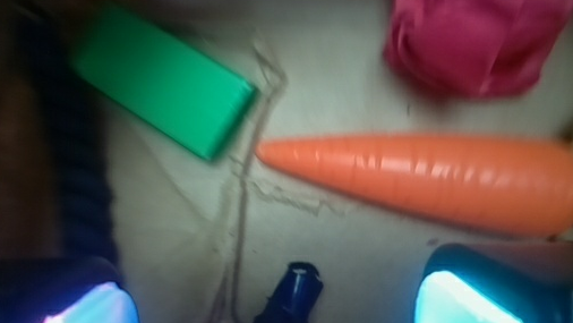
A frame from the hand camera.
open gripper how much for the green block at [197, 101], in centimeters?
2.8 centimeters

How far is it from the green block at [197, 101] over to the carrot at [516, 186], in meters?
0.097 meters

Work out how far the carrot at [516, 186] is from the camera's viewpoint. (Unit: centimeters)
9.9 centimeters

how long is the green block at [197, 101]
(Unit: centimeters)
6.2 centimeters

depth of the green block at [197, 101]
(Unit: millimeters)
121 millimeters

